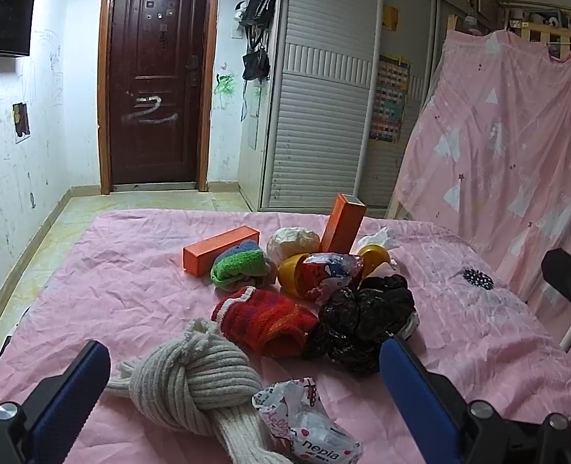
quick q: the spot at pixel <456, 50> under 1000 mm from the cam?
Nope.
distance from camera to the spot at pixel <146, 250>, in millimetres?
Approximately 339 mm.
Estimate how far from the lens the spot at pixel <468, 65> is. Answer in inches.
Approximately 57.3 in.
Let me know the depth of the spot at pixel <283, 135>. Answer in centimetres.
Approximately 211.9 cm.
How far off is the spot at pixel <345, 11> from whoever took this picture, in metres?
Approximately 1.847 m.
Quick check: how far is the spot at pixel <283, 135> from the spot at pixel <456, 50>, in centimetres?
Approximately 128.5 cm.
